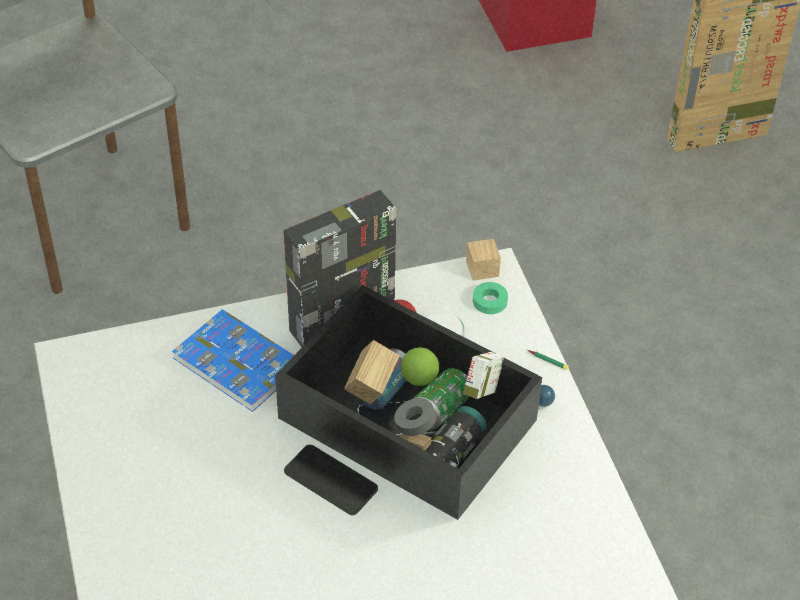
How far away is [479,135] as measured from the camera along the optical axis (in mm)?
4316

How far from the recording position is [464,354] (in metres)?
2.703

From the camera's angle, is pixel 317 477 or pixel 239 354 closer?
pixel 317 477

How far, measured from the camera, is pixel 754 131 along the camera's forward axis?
430.5 cm

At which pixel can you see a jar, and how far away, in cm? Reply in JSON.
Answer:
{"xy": [458, 435], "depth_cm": 261.4}

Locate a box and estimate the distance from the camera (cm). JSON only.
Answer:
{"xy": [483, 375], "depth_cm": 258.8}

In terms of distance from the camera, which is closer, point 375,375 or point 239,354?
point 375,375

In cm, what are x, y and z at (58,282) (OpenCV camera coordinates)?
(-86.2, -4.4, 385.7)

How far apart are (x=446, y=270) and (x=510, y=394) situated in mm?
367

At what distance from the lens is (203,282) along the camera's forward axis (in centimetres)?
391.6

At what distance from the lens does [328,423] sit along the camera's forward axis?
103.37 inches

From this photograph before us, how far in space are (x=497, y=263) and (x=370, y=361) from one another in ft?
1.387

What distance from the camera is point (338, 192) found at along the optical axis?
414.9cm

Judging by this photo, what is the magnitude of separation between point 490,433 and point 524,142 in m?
1.881

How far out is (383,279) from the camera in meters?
2.817

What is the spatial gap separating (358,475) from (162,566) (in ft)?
1.200

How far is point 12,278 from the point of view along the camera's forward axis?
3915 mm

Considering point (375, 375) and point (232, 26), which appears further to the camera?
point (232, 26)

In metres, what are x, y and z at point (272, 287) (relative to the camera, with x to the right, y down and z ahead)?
(-0.326, -0.032, 3.908)
